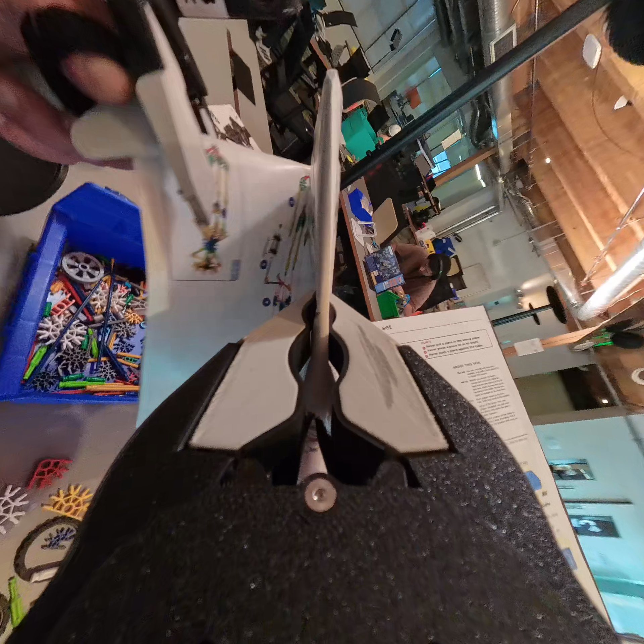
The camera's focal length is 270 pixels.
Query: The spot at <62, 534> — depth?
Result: 24.7 centimeters
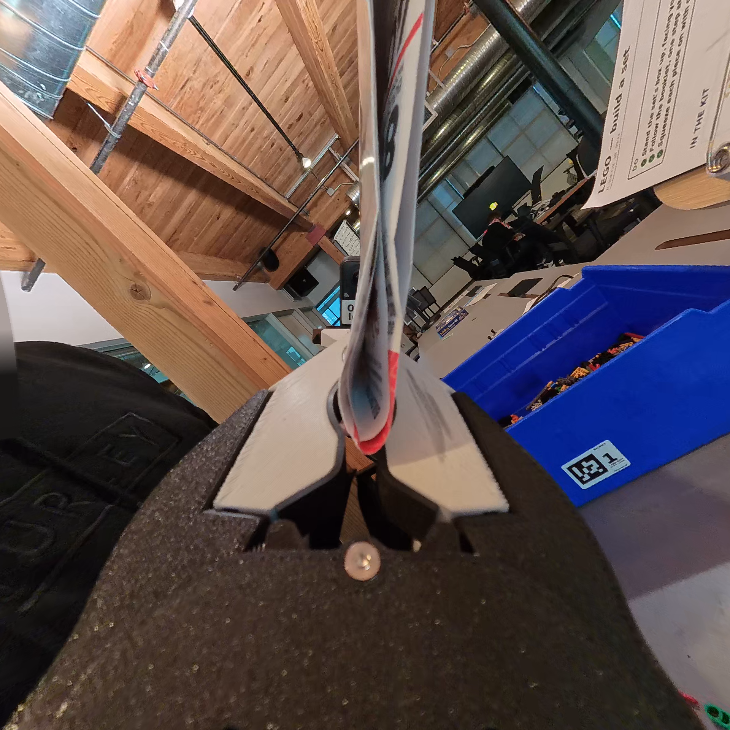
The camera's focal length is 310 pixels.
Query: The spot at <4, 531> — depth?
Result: 17.5 centimeters
